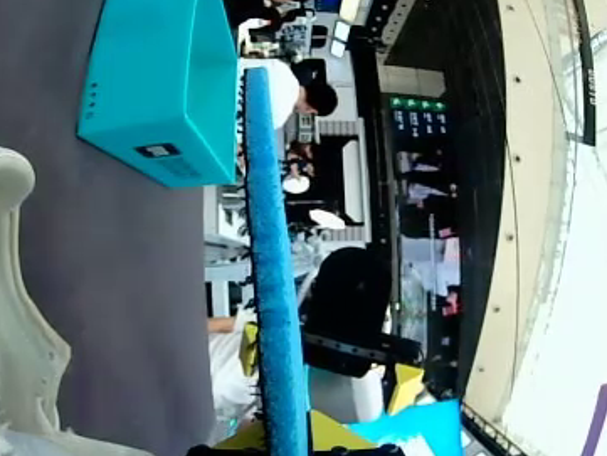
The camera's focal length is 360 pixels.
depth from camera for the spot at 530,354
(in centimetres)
468.0 cm
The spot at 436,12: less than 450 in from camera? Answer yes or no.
Yes
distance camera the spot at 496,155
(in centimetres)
553.8 cm
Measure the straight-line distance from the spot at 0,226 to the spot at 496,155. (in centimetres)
659.3 cm
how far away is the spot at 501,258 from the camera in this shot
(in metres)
5.448 m
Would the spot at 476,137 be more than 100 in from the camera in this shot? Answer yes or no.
Yes
